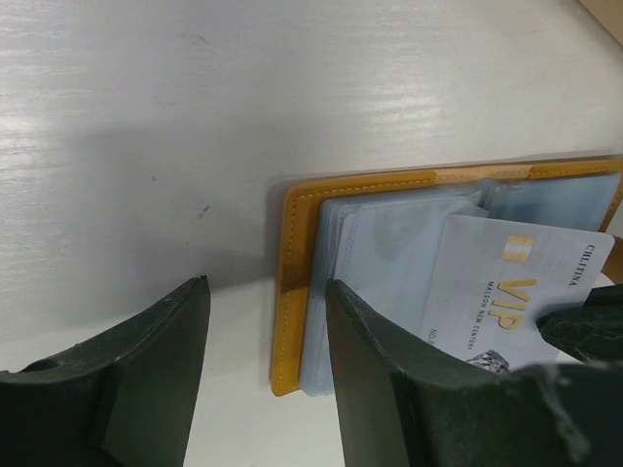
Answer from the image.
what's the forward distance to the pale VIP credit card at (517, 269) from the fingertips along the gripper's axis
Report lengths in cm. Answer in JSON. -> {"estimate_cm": 1.0}
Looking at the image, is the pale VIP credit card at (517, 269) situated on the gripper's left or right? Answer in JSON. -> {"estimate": "right"}
